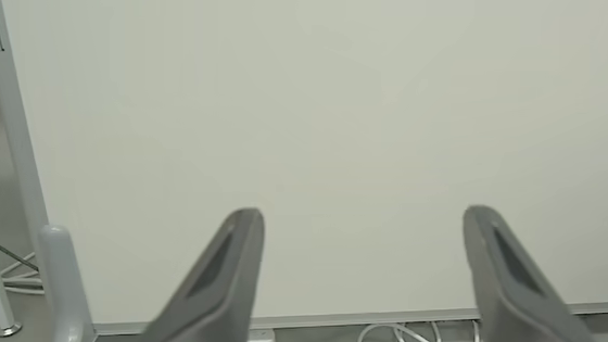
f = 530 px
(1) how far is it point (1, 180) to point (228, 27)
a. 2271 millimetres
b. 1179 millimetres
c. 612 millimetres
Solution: b. 1179 millimetres
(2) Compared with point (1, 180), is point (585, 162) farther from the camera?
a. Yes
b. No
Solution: b. No
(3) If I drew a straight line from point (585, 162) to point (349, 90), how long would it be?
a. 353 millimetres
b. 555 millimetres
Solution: a. 353 millimetres
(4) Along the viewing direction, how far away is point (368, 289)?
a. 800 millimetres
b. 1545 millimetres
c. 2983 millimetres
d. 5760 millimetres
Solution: a. 800 millimetres
